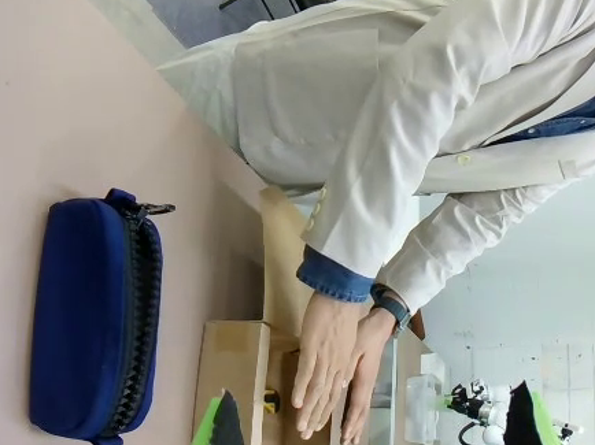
Operator: Please tell me the depth of the spot at pixel <348, 88> as seen from the camera. Answer in millimetres.
Robot: 702
Operator: Determine whether the spot at pixel <102, 154> is positioned at a distance of less than 400 mm from the camera. Return a boolean.
Robot: false
Operator: Quick one: depth of the spot at pixel <102, 414>? Answer in millimetres.
Robot: 354
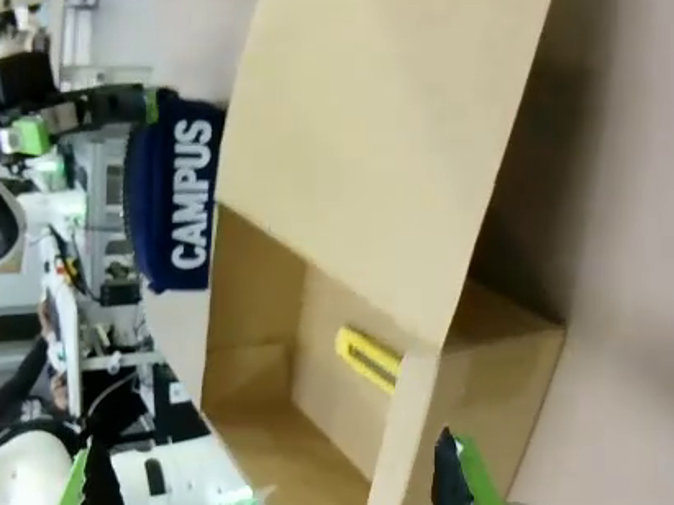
Operator: Please tell me the depth of the spot at pixel <496, 86> as seen from the camera. Answer in millimetres.
Robot: 220
Operator: Determine whether the spot at pixel <225, 476> is positioned at a distance of less than 2000 mm from the camera. Return a boolean.
Robot: true
Operator: Quick one: depth of the spot at pixel <128, 368>? Answer in millimetres.
Robot: 2317
